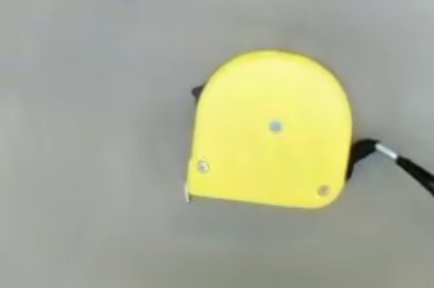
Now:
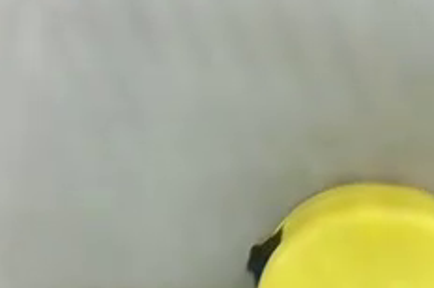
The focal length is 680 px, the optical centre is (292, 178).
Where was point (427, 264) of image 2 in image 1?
[306, 93]
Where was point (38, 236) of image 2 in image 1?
[54, 85]
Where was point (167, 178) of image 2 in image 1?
[146, 46]
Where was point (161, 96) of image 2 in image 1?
out of view
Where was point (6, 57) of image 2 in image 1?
out of view
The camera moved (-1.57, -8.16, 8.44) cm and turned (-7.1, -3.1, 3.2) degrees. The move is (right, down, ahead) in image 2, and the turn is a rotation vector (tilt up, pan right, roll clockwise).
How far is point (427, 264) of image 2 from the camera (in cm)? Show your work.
Same point in image 1: (306, 93)
Lens distortion: small
Corrected for the turn = (306, 93) rotated by (7.1, 3.1, -3.2) degrees = (336, 4)
Shift in y = 4 - 264 = -260 px
Pixels from centre = 4 - 178 = -174 px
Depth = (focal length * move down - pixels from centre * move ahead) / shift = (680 * (-8.16) - (-174) * 8.44) / (-260) = (-5548.8 - (-1468.56)) / (-260) = -4080.24 / (-260) = 15.7 cm
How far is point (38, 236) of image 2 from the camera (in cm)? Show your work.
Same point in image 1: (54, 85)
Lens distortion: too large to triangulate
Depth by eye: about 17.8 cm
